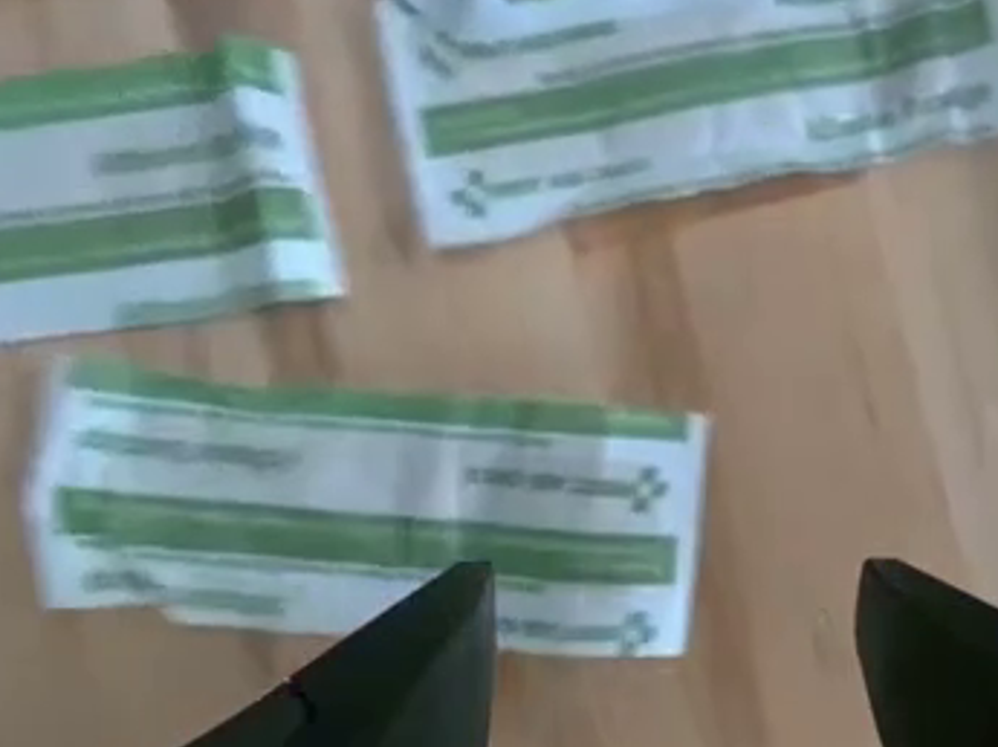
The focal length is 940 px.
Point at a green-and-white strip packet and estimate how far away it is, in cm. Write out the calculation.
Location: (253, 508)
Edge pixels: (31, 482), (694, 541)
Apparent size = √((694 − 31)² + (541 − 482)²) = 666 px
True size ≈ 8.9 cm
Distance from the camera = focal length × true size / apparent size = 940 × 8.9 / 666 = 12.6 cm
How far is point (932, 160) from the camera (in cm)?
13.7
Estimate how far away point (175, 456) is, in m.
0.12
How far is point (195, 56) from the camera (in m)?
0.12
